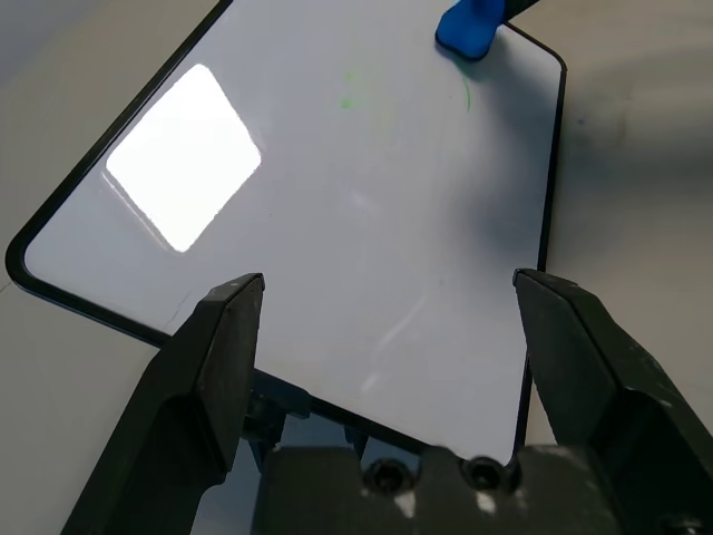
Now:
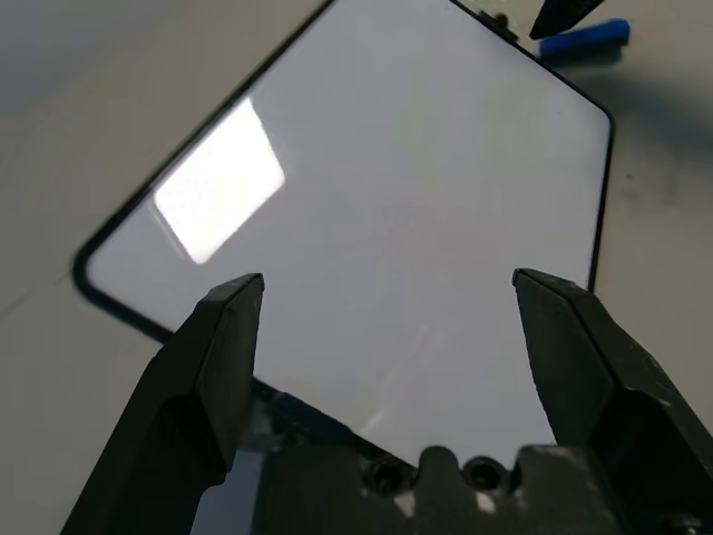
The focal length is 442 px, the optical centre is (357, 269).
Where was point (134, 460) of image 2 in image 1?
on the gripper
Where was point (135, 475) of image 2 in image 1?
on the gripper
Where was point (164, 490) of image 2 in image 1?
on the gripper
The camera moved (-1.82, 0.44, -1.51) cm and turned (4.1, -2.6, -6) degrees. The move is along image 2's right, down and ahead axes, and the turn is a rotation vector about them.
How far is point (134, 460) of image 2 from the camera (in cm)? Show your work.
Same point in image 1: it moves with the camera, so can't triangulate
Depth by eye ≈ 6.5 cm
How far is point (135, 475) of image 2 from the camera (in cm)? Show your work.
Same point in image 1: it moves with the camera, so can't triangulate
Depth by eye ≈ 6.5 cm
